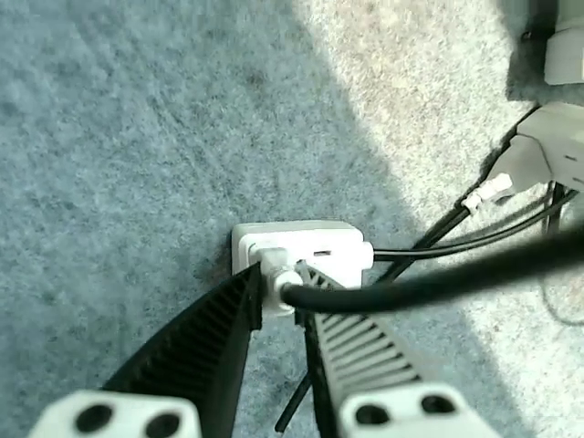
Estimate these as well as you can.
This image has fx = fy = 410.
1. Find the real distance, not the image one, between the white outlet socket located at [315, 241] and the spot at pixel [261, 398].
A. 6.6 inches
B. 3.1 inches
B. 3.1 inches
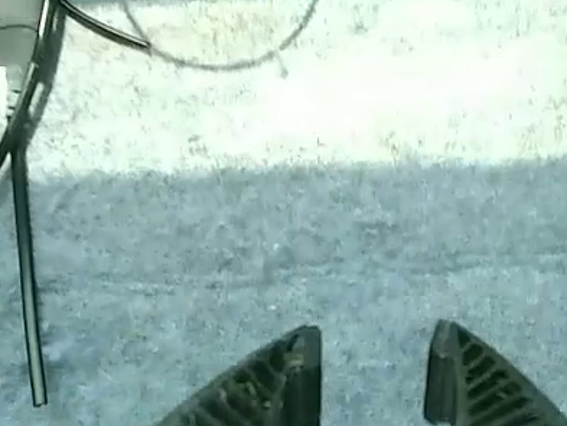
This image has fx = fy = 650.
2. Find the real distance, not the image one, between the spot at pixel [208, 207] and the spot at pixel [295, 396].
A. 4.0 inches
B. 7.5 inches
B. 7.5 inches
